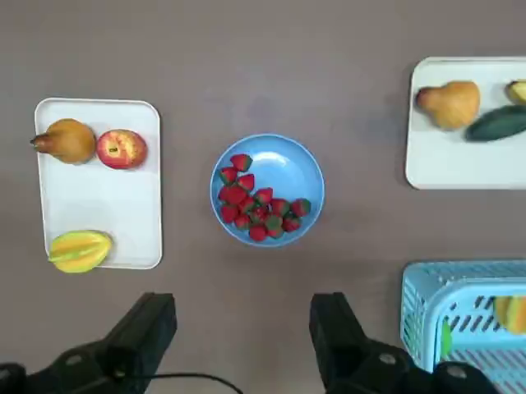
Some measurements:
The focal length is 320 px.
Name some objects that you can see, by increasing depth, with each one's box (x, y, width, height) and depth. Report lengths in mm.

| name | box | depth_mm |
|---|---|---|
| blue plastic basket | [400, 260, 126, 134] | 420 |
| green cucumber | [465, 105, 61, 37] | 508 |
| red apple | [97, 129, 50, 40] | 511 |
| green object | [441, 320, 12, 38] | 532 |
| red strawberry | [265, 213, 18, 18] | 535 |
| red strawberry | [230, 153, 22, 19] | 540 |
| red strawberry | [219, 167, 19, 19] | 542 |
| red strawberry | [238, 174, 17, 17] | 546 |
| red strawberry | [254, 188, 19, 16] | 546 |
| red strawberry | [270, 199, 20, 18] | 548 |
| red strawberry | [227, 185, 20, 20] | 549 |
| red strawberry | [239, 195, 17, 18] | 550 |
| red strawberry | [291, 199, 20, 19] | 550 |
| red strawberry | [282, 215, 19, 17] | 555 |
| red strawberry | [220, 204, 18, 19] | 556 |
| red strawberry | [234, 214, 17, 17] | 558 |
| white tray | [406, 57, 120, 132] | 559 |
| red strawberry | [249, 225, 18, 16] | 560 |
| blue bowl | [210, 134, 115, 113] | 563 |
| white tray | [35, 98, 127, 171] | 586 |

